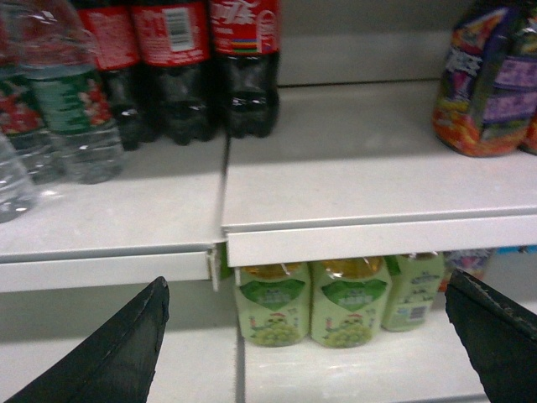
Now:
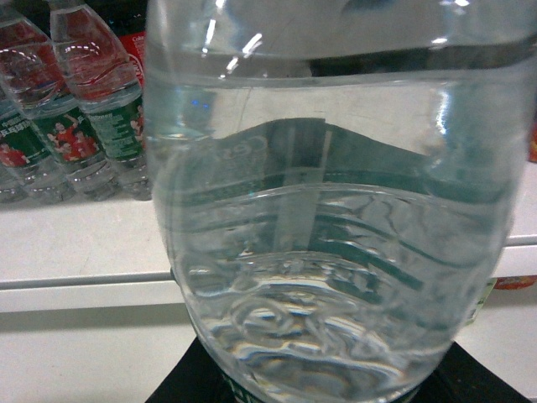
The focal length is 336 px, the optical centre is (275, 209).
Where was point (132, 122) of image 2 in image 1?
[81, 94]
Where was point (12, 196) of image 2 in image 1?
out of view
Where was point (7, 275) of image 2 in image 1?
out of view
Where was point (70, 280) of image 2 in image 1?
out of view
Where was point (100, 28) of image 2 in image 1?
out of view
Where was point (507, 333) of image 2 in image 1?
hidden
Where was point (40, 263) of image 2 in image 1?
out of view
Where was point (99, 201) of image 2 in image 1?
[39, 185]
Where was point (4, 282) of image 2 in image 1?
out of view
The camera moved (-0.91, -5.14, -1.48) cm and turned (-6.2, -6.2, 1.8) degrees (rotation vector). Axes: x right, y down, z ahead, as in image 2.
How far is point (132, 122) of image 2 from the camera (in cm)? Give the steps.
Same point in image 1: (81, 94)
Lens distortion: small
With the camera's turn undone = (81, 94) rotated by (6.2, 6.2, -1.8) degrees = (116, 65)
Shift in y = 65 - 122 = -57 px
Pixels from centre = 65 - 209 = -144 px
Depth = (focal length * move down - pixels from centre * move ahead) / shift = (336 * (-5.14) - (-144) * (-1.48)) / (-57) = (-1727.04 - 213.12) / (-57) = -1940.16 / (-57) = 34.0 cm
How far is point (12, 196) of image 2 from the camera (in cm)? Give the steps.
Same point in image 1: out of view, so can't triangulate
Estimated depth: about 42.9 cm
